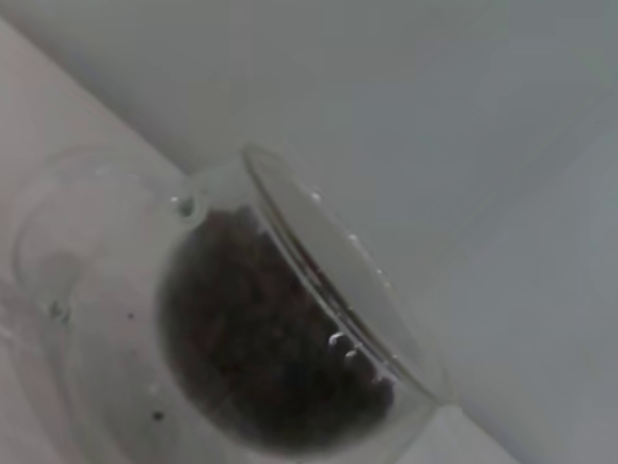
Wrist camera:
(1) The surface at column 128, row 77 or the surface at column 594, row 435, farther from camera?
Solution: surface at column 594, row 435
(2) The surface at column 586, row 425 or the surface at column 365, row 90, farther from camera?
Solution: surface at column 586, row 425
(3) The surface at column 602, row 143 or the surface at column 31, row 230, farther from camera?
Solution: surface at column 602, row 143
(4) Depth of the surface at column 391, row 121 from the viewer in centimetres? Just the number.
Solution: 50.1
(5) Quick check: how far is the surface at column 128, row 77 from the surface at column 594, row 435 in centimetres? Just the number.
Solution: 49.8
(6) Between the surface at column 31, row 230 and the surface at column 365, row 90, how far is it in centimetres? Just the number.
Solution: 25.0
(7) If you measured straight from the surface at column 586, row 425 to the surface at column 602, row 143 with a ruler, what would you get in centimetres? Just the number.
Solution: 27.8
